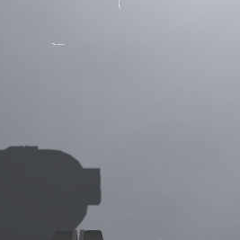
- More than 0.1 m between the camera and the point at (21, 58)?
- yes
